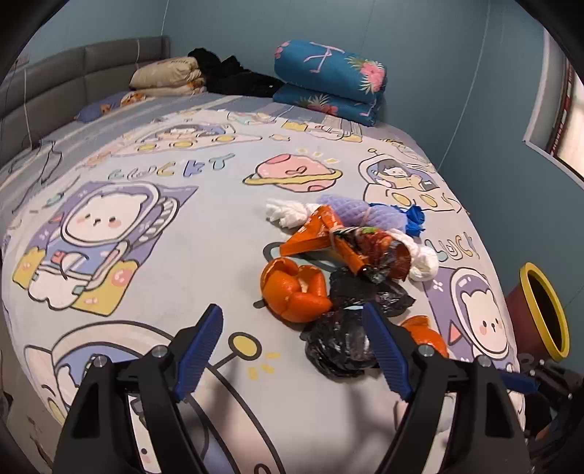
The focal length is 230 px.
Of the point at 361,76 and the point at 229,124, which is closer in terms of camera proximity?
the point at 229,124

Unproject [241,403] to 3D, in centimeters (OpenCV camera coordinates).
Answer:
(-3.5, 10.8, 12.5)

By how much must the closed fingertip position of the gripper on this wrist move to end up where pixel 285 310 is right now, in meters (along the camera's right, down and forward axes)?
(-0.005, 0.016, 0.047)

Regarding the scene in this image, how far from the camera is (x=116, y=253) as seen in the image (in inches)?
7.91

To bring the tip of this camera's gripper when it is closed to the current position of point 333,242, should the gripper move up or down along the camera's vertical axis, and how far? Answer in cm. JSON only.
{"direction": "up", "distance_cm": 4.0}

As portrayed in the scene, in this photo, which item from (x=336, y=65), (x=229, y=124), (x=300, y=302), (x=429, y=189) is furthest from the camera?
(x=336, y=65)

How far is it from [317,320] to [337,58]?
4.109 feet

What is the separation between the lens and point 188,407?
0.372ft

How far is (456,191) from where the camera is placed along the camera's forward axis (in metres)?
1.151

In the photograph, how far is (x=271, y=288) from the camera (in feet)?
0.600

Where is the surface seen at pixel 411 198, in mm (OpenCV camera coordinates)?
(245, -101, 408)

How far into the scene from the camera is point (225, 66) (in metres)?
1.211

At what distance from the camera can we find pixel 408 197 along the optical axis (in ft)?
1.359

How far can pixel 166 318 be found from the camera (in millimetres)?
160

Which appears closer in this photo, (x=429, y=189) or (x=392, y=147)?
(x=429, y=189)

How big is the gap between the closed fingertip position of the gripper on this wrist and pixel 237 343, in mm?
65

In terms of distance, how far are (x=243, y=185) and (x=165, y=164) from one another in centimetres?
18.7

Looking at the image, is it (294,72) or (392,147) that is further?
(294,72)

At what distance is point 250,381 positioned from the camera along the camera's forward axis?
5.47 inches

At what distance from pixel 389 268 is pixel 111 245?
31.1cm

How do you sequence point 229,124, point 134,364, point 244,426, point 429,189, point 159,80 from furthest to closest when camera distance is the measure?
point 159,80, point 229,124, point 429,189, point 244,426, point 134,364

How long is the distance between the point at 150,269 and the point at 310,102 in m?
1.253

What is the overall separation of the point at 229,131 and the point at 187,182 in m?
0.286

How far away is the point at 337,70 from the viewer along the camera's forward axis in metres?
0.859

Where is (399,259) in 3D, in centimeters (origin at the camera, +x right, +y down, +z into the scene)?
(10.6, 1.2, 20.4)

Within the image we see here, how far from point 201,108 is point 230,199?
3.169 ft

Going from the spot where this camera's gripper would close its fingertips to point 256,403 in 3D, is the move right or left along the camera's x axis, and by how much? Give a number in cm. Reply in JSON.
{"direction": "left", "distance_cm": 2.4}
